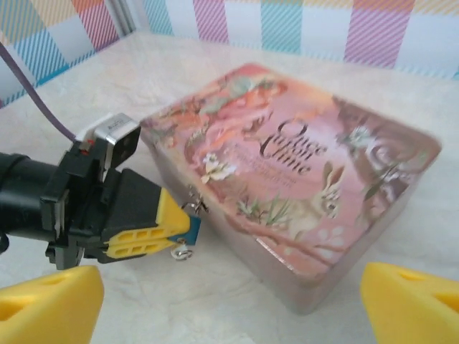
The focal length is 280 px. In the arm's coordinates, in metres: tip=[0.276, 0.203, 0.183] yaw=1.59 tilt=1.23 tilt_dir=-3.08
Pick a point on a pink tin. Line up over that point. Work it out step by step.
Pink tin: pixel (286, 165)
Going straight down, the gripper lands: below the image
Gap right in the image ≈ 0.041 m
Gap up in the image ≈ 0.133 m
Image right, in the arm's axes = (cos(yaw), sin(yaw)) = (cos(1.59), sin(1.59)) = (-0.019, 1.000)
Image up, in the arm's axes = (-sin(yaw), cos(yaw)) = (-1.000, -0.019)
Move = gap right * image right + gap up * image up = 0.041 * (-0.019, 1.000) + 0.133 * (-1.000, -0.019) = (-0.134, 0.038) m
Target = tip + move = (0.276, 0.203) + (-0.134, 0.038) = (0.142, 0.241) m
Length of the move = sqrt((-0.134)^2 + 0.038^2) = 0.139 m
Lined up already (within 0.02 m)? 0.139 >= 0.02, so no
